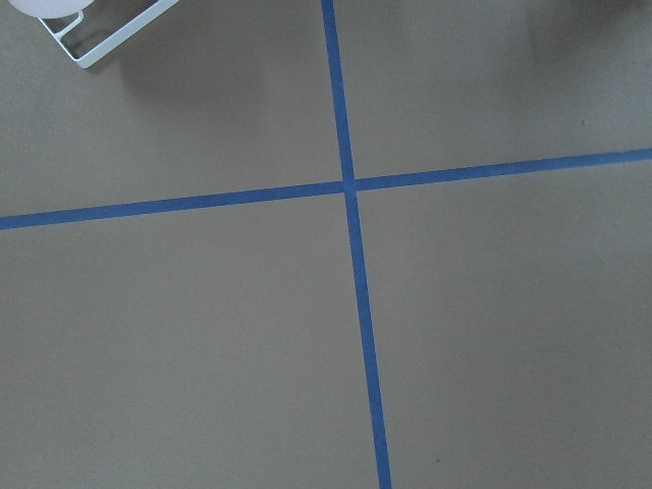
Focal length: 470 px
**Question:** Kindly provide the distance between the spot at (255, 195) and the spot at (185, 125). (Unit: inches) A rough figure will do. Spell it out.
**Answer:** three inches

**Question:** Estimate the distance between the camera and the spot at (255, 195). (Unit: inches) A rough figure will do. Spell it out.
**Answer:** fifteen inches

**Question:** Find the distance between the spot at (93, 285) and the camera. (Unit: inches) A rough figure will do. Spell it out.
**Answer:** fifteen inches

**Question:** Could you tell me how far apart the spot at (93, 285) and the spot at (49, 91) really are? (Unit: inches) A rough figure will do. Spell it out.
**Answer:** six inches

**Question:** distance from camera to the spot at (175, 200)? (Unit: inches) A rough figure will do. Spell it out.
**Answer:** fifteen inches

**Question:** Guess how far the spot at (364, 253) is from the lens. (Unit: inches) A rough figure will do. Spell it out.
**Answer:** fifteen inches

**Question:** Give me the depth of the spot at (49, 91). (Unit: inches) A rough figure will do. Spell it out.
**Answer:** fifteen inches

